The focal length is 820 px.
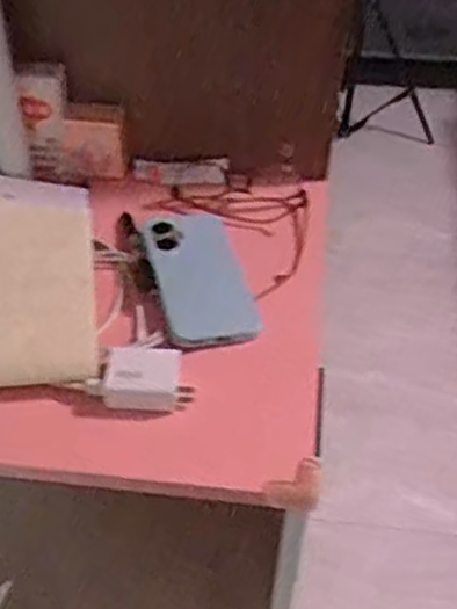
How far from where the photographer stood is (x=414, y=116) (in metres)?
2.077

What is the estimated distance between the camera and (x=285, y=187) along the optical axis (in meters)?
0.833

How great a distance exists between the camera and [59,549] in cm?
78.7

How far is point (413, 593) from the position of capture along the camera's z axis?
55.53 inches

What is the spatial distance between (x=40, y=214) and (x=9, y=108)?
4.14 inches

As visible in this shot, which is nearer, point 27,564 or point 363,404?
point 27,564

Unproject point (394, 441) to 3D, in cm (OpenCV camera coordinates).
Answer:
(33.4, 27.6, 165.8)

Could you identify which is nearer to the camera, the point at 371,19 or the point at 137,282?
the point at 137,282

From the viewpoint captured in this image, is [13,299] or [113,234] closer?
[13,299]

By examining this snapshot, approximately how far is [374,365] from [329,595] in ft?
1.698

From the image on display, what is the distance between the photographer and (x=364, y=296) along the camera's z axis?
1.836 metres

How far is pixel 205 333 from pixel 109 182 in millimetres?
228

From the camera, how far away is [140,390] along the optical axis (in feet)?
2.109

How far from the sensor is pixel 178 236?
0.786 meters

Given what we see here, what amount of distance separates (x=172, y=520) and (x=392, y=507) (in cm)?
87.7

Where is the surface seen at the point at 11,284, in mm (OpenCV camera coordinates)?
(-189, -17, 707)

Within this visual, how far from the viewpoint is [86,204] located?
0.820 meters

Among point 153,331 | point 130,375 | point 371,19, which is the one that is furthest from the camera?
point 371,19

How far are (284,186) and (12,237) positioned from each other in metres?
0.273

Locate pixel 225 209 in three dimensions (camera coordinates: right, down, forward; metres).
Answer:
(-0.003, -0.094, 0.828)

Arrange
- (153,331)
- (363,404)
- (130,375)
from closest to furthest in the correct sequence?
(130,375)
(153,331)
(363,404)

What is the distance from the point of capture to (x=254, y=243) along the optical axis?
0.808 metres

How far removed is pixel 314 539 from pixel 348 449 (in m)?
0.280
